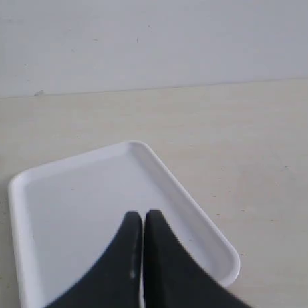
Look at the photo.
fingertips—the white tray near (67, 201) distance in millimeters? Approx. 309 millimeters.
